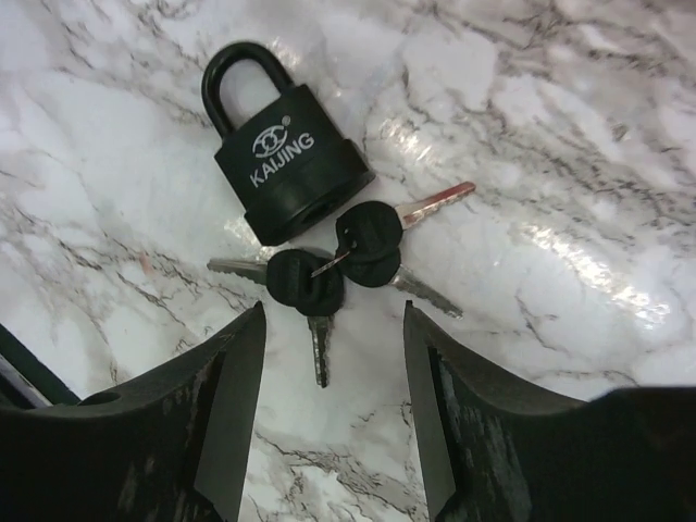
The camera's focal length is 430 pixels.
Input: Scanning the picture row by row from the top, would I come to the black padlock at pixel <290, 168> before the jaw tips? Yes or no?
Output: yes
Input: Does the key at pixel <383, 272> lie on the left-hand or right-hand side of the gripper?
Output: right
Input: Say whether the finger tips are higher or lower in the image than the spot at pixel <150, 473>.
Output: higher
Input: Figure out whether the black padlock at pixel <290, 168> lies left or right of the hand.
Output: left
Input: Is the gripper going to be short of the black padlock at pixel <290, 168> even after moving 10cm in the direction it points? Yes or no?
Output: no
